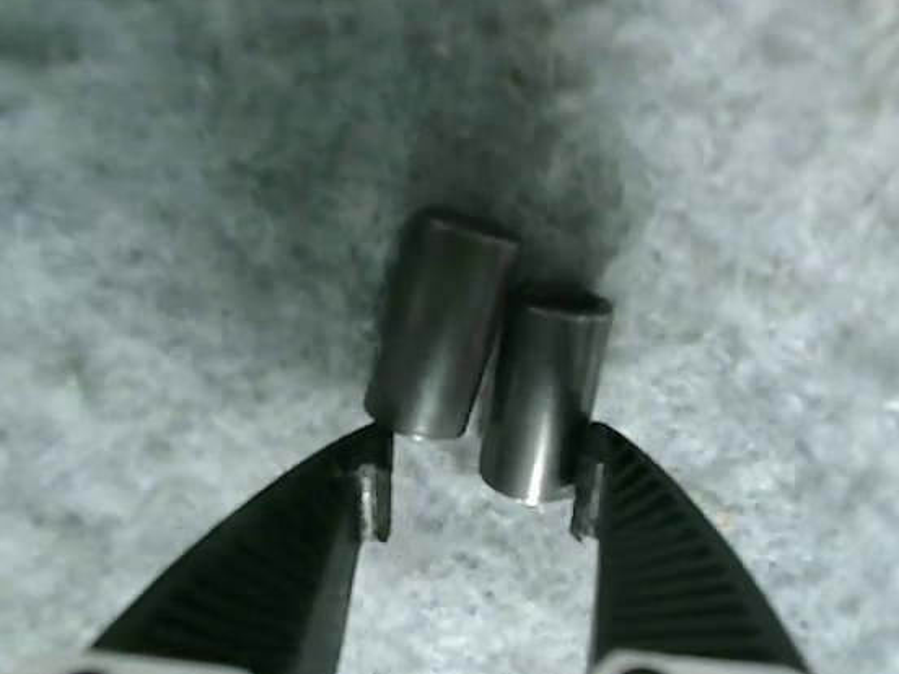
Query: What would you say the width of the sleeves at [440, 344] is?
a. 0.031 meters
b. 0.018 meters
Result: b.
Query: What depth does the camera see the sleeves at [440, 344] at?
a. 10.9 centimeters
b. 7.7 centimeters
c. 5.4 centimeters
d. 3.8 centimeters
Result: a.
